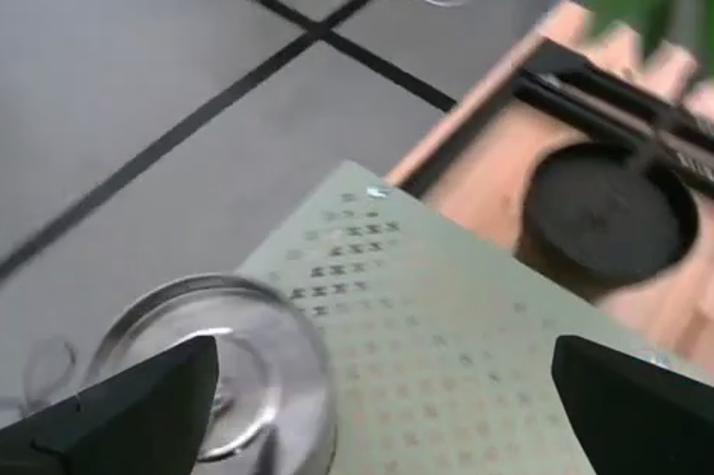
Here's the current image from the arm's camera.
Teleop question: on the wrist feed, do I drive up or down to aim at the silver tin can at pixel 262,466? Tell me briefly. Down from the camera's view.
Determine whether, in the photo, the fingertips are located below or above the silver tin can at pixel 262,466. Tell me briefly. In the photo, the fingertips are above the silver tin can at pixel 262,466.
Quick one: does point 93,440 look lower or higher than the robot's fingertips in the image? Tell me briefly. In the image, point 93,440 appears lower than the robot's fingertips.
